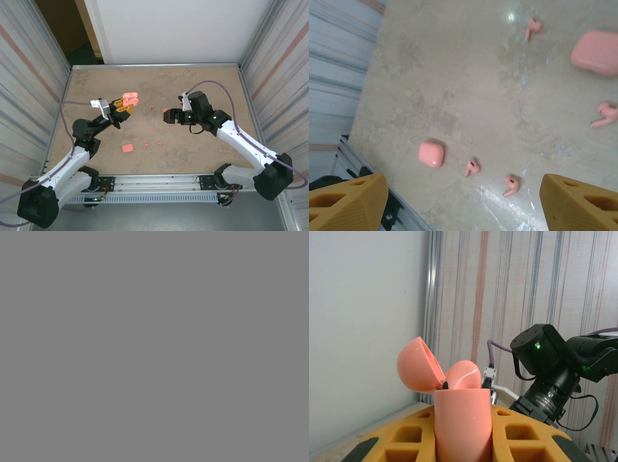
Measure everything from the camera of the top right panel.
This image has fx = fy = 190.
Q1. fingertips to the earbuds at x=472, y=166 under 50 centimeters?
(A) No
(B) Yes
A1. (B) Yes

